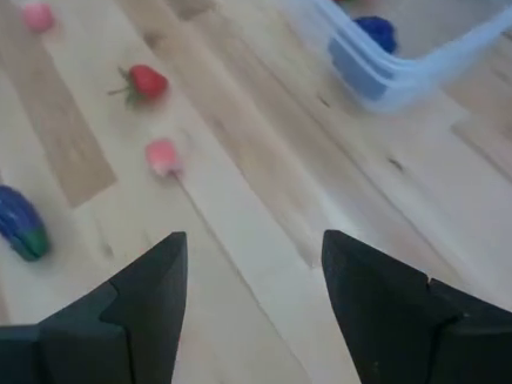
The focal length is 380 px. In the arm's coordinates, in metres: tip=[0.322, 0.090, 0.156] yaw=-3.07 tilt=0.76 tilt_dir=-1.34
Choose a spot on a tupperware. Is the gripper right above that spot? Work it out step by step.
Tupperware: at (430, 25)
Going straight down, the gripper lands at: (270, 298)
Offset right in the image ≈ 0.152 m
Offset up in the image ≈ 0.231 m
Image right, in the arm's axes = (cos(yaw), sin(yaw)) = (cos(-3.07), sin(-3.07)) = (-0.997, -0.072)
Image up, in the arm's axes = (-sin(yaw), cos(yaw)) = (0.072, -0.997)
Move = offset right × image right + offset up × image up = 0.152 × (-0.997, -0.072) + 0.231 × (0.072, -0.997) = (-0.135, -0.241) m
New position = tip + move = (0.322, 0.090) + (-0.135, -0.241) = (0.187, -0.151) m
Length of the move = √((-0.135)² + (-0.241)²) = 0.276 m
Lined up (within 0.02 m)? 0.276 ≥ 0.02, so no
